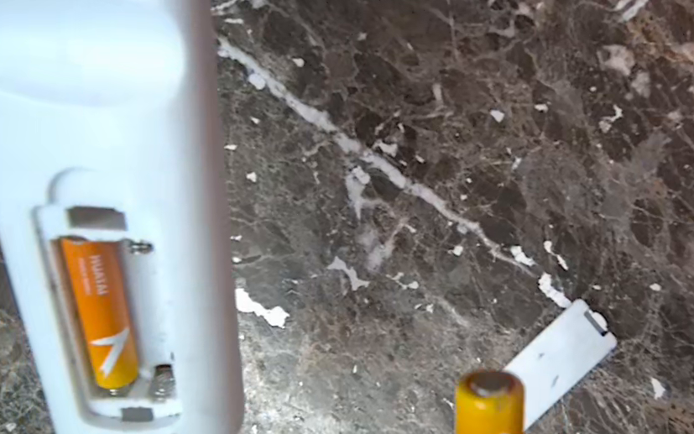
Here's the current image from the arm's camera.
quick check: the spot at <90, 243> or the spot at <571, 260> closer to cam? the spot at <90, 243>
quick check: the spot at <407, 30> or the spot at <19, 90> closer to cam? the spot at <19, 90>
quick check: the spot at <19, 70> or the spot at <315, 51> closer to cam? the spot at <19, 70>
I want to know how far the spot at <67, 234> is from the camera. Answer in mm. 148mm
